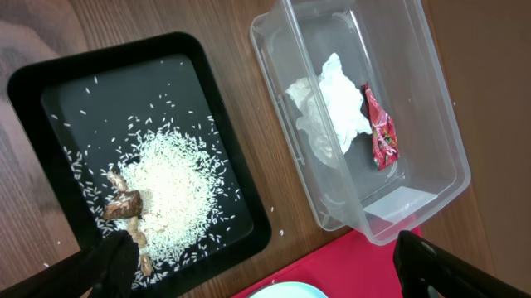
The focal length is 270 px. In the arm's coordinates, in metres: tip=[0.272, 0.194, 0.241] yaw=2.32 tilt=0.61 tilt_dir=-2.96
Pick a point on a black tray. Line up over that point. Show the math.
Black tray: pixel (135, 67)
Where the gripper would land: (192, 184)
Offset right in the image: about -0.069 m
Offset up in the image: about 0.139 m
Image right, in the arm's axes = (cos(yaw), sin(yaw)) = (cos(2.32), sin(2.32)) = (-0.681, 0.732)
Image up, in the arm's axes = (-sin(yaw), cos(yaw)) = (-0.732, -0.681)
Move = offset right * image right + offset up * image up = -0.069 * (-0.681, 0.732) + 0.139 * (-0.732, -0.681) = (-0.055, -0.145) m
New position = tip + move = (0.272, 0.194) + (-0.055, -0.145) = (0.217, 0.049) m
Length of the move = sqrt((-0.055)^2 + (-0.145)^2) = 0.155 m
Lined up before moving (within 0.02 m)? 0.155 >= 0.02, so no
